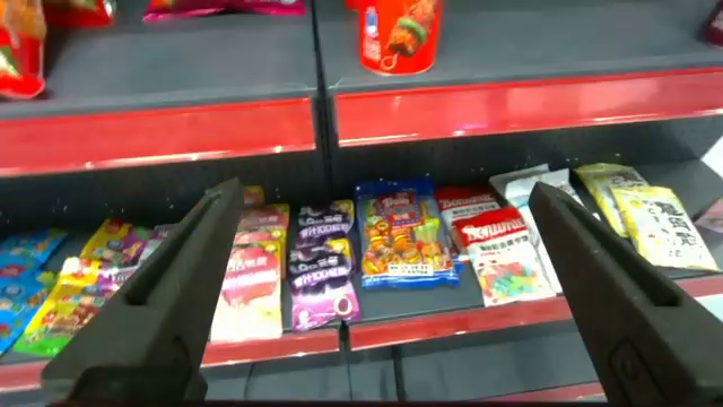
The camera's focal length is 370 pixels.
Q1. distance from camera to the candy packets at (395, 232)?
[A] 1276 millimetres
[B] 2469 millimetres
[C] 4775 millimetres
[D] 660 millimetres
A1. D

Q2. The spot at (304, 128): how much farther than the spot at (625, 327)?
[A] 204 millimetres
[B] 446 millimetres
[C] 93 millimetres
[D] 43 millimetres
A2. A

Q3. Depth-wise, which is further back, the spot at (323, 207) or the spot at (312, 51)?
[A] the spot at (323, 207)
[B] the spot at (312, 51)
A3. A

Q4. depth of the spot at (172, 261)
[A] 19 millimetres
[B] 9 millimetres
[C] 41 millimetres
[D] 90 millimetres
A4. D

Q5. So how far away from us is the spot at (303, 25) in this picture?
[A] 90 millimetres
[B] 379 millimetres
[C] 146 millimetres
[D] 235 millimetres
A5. B

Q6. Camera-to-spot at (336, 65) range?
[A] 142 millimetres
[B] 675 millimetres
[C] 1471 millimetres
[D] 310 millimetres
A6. D

